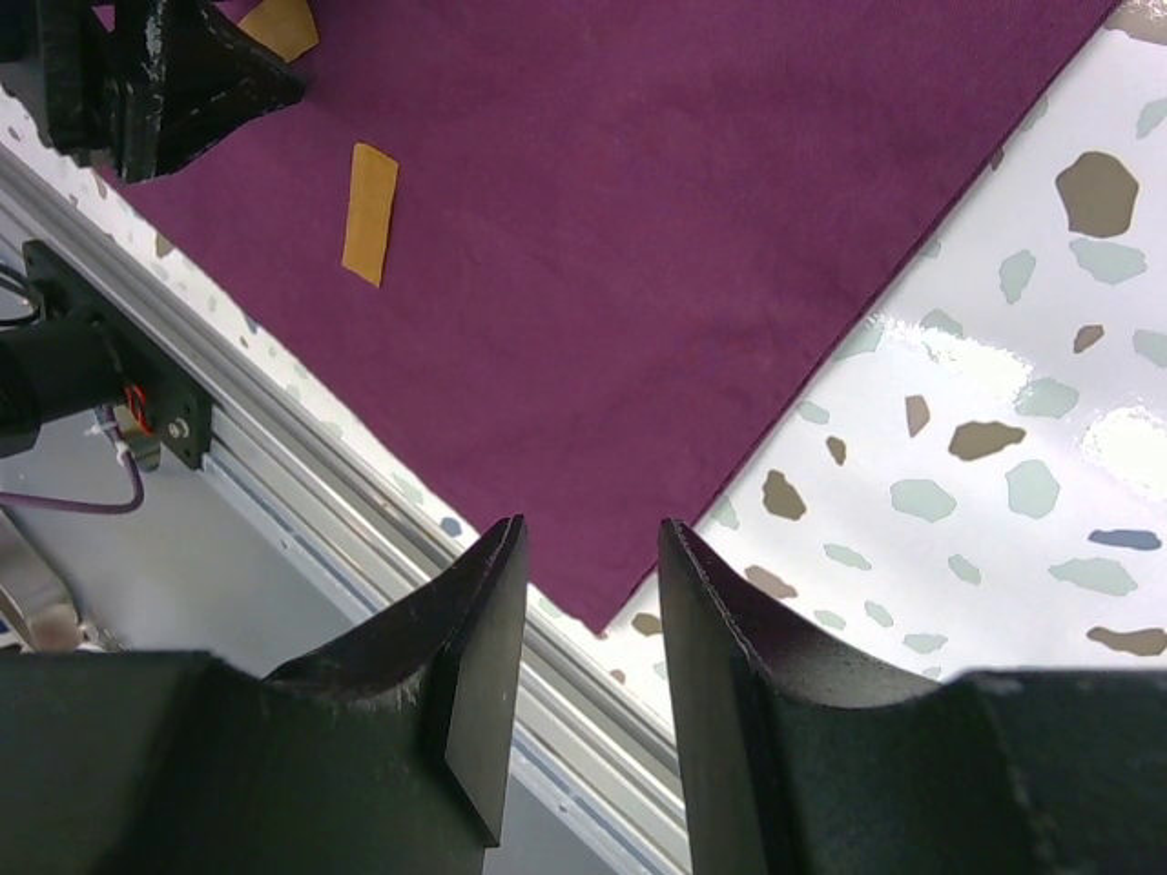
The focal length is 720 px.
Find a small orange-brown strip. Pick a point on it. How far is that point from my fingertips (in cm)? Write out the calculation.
Where the fingertips would meet: at (591, 535), depth: about 14.9 cm
Small orange-brown strip: at (374, 172), depth: about 29.8 cm
Ahead = object depth - fingertip depth = 29.8 - 14.9 = 14.9 cm
Right of the fingertips: about -9.2 cm
Down from the fingertips: about -13.3 cm
Straight-line distance = sqrt(ahead^2 + right^2 + down^2) = sqrt(14.9^2 + (-9.2)^2 + (-13.3)^2) = 22.0 cm
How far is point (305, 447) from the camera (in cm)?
42.0
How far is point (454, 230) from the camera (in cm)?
28.6
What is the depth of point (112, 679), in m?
0.033
